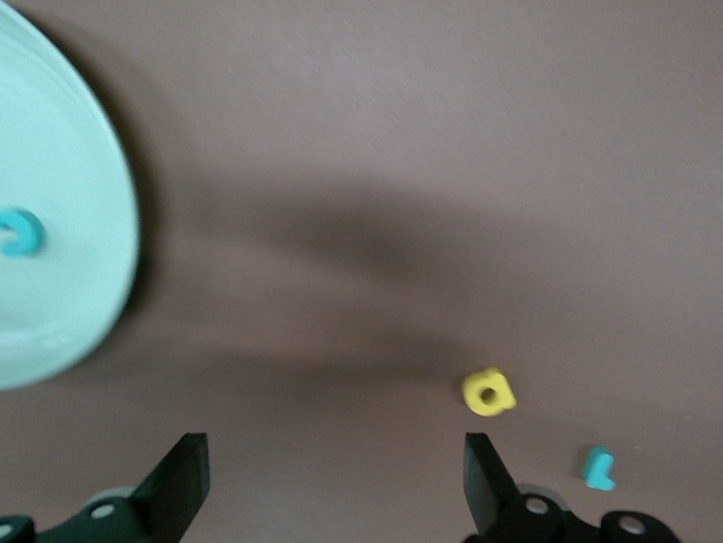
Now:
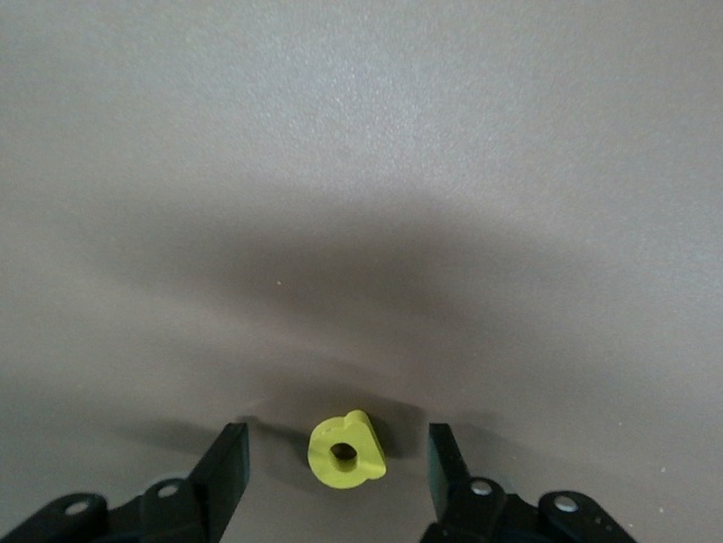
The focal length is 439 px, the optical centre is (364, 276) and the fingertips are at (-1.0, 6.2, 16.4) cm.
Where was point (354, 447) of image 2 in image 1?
[496, 390]
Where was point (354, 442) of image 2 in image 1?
[495, 387]
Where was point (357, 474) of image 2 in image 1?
[497, 407]
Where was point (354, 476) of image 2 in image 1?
[495, 408]
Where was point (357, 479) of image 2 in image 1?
[497, 410]
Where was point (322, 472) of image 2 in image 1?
[475, 406]
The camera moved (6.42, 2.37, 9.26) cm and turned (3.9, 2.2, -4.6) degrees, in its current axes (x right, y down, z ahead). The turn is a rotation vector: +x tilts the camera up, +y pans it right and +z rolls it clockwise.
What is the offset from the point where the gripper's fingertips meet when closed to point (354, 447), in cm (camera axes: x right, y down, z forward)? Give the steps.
In image 1: (496, 390)
Lens distortion: small
With the camera's turn undone = (496, 390) rotated by (-3.9, -2.2, 4.6) degrees = (470, 431)
Disparity in x = 470 - 354 = 116 px
Pixels from centre = 470 - 364 = 106 px
Depth = (focal length * move right - pixels from centre * move ahead) / disparity = (439 * 6.42 - 106 * 9.26) / 116 = (2818.38 - 981.56) / 116 = 1836.82 / 116 = 15.8 cm
Right of the camera = (x - centre x) * depth / focal length = (354 - 364) * 15.8 / 439 = -0.4 cm
Down from the camera = (y - centre y) * depth / focal length = (447 - 276) * 15.8 / 439 = 6.2 cm
Offset = (right, down, depth) - fingertips = (-0.4, 6.2, 15.8) - (-1.0, 6.2, 16.4) = (0.6, 0.0, -0.6) cm
Between the fingers? yes
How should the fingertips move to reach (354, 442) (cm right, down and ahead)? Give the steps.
In image 1: (495, 387)
Lens distortion: small
With the camera's turn undone = (495, 387) rotated by (-3.9, -2.2, 4.6) degrees = (469, 428)
Disparity in x = 469 - 354 = 115 px
Pixels from centre = 469 - 364 = 105 px
Depth = (focal length * move right - pixels from centre * move ahead) / disparity = (439 * 6.42 - 105 * 9.26) / 115 = (2818.38 - 972.3) / 115 = 1846.08 / 115 = 16.1 cm
Right of the camera = (x - centre x) * depth / focal length = (354 - 364) * 16.1 / 439 = -0.4 cm
Down from the camera = (y - centre y) * depth / focal length = (442 - 276) * 16.1 / 439 = 6.1 cm
Offset = (right, down, depth) - fingertips = (-0.4, 6.1, 16.1) - (-1.0, 6.2, 16.4) = (0.6, -0.1, -0.3) cm
Between the fingers? yes
